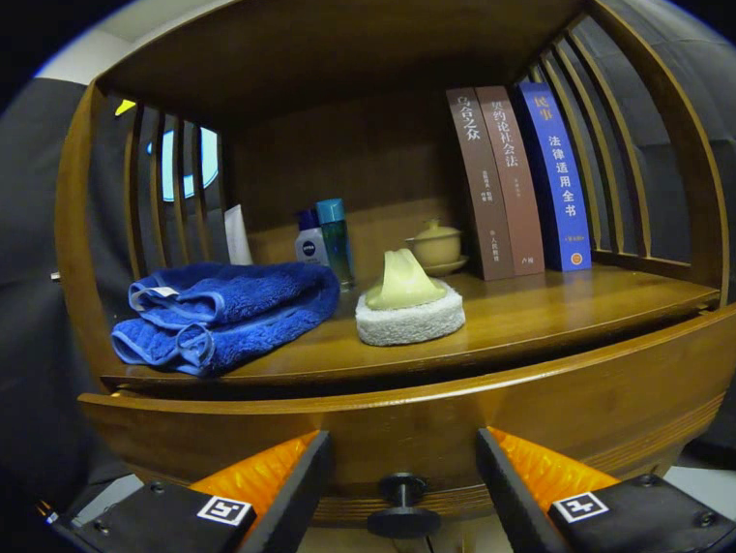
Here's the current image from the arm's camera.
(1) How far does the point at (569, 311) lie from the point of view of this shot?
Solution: around 18.1 centimetres
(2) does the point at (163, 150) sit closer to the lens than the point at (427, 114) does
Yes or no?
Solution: yes
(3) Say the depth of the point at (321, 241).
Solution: around 45.0 centimetres
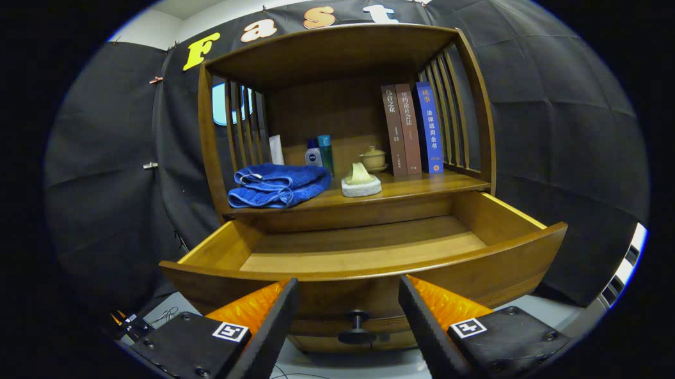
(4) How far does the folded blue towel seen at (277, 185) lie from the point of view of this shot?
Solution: around 39.4 centimetres
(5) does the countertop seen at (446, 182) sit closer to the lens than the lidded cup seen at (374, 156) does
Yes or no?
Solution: yes
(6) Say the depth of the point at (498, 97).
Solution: around 62.7 centimetres
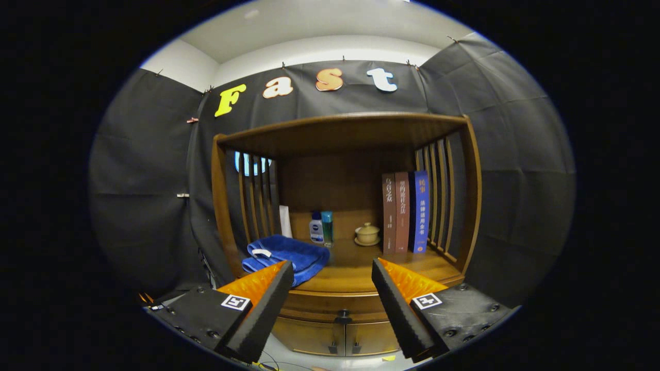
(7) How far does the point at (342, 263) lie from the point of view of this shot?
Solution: around 42.1 centimetres
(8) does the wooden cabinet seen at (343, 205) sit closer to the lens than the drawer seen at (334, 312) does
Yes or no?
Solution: no
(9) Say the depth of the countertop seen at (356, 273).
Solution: around 35.9 centimetres
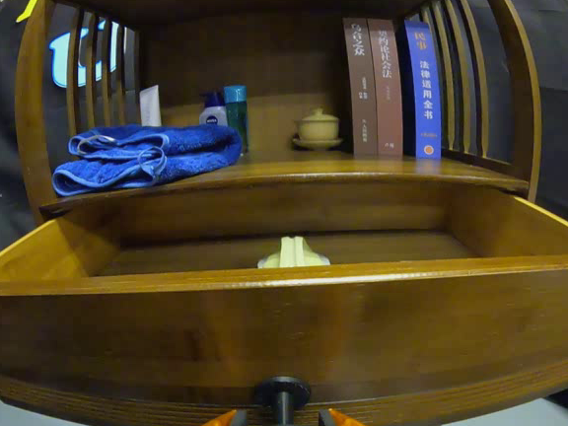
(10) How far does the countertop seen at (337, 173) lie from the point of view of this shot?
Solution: around 28.5 centimetres
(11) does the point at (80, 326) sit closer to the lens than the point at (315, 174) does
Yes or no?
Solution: yes
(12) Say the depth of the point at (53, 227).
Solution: around 28.1 centimetres
